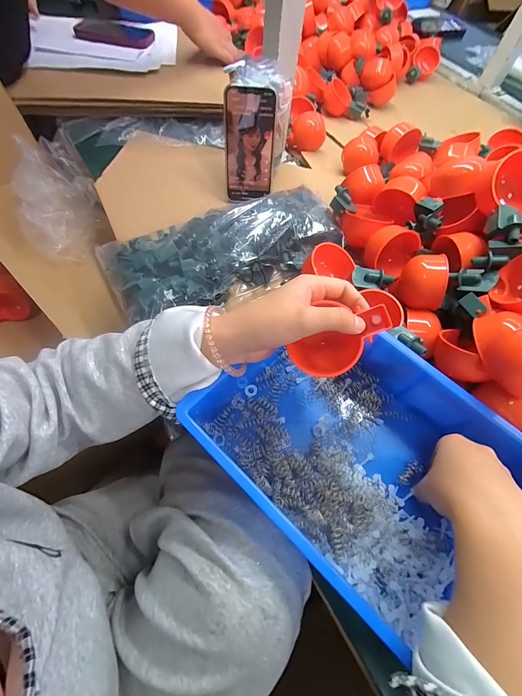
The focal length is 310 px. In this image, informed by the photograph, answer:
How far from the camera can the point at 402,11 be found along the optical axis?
82.3 centimetres

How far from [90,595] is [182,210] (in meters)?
0.553

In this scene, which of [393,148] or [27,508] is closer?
[27,508]

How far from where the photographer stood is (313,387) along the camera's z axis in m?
0.360

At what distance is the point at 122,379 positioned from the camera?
27.7 cm

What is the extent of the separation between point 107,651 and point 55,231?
590mm

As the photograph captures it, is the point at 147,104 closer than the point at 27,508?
No

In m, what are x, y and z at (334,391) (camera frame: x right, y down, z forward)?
(0.086, 0.051, 0.357)

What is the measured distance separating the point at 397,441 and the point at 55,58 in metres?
0.941

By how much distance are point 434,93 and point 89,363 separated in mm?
1064

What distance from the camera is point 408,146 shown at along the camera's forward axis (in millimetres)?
528

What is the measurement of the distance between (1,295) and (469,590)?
786mm

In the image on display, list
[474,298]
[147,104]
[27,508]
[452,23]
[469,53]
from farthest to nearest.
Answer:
[452,23] > [469,53] > [147,104] > [474,298] > [27,508]

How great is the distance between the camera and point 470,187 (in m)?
0.360

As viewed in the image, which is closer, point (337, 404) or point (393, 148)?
point (337, 404)

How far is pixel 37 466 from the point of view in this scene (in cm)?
27.4

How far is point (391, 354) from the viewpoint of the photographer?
0.319 metres

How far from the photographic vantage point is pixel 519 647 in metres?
0.165

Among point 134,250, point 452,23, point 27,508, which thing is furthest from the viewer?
point 452,23

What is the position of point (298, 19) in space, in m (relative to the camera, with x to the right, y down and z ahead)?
(0.052, -0.452, 0.419)

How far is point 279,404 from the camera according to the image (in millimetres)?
347

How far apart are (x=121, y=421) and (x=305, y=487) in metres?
0.192

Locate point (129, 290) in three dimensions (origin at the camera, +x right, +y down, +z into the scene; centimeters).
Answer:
(-15.8, -6.9, 36.6)
